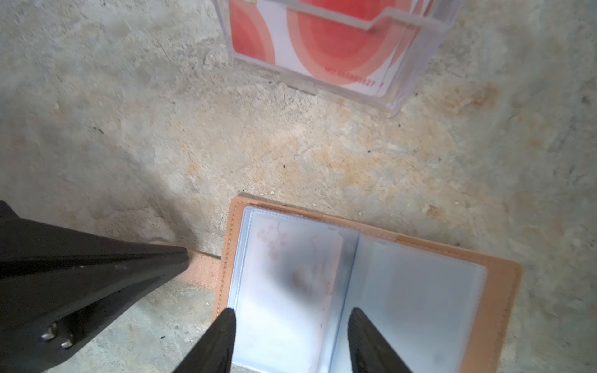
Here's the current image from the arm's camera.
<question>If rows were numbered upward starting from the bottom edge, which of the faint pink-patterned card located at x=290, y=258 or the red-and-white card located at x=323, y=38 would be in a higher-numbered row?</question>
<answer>the red-and-white card</answer>
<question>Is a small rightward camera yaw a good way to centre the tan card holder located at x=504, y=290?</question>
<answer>yes</answer>
